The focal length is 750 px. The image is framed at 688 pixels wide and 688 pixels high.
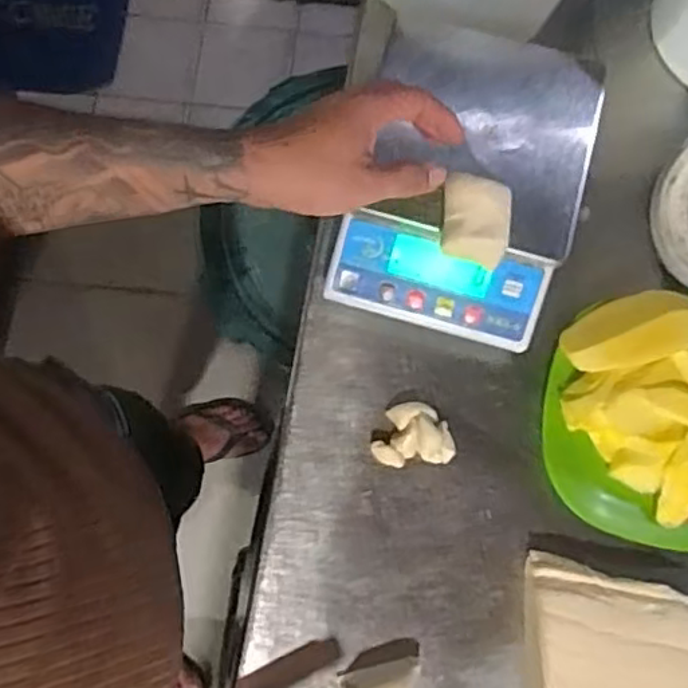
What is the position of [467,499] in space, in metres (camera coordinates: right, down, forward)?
(0.099, 0.126, 0.628)

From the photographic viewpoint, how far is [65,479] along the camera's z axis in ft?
1.341

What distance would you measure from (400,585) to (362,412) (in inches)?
5.55

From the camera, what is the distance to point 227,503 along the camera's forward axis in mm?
1406

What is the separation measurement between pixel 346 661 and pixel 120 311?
1016mm

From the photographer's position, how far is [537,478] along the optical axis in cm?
63.6

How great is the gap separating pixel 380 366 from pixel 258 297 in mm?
357

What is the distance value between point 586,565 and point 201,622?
0.937 metres

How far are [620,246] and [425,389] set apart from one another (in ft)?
0.758

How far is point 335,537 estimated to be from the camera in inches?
24.13

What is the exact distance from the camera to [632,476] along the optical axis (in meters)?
0.627

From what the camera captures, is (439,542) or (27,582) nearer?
(27,582)

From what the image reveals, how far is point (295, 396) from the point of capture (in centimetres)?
63.4

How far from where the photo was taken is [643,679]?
582 millimetres

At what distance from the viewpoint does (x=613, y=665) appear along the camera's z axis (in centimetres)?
58.2

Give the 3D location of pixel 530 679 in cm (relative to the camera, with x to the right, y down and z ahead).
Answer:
(14.3, 25.9, 60.3)

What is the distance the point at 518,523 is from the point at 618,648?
0.369 feet

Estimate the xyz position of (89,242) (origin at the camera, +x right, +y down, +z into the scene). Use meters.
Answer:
(-0.508, -0.205, 1.448)

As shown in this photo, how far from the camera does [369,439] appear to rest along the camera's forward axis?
627 mm
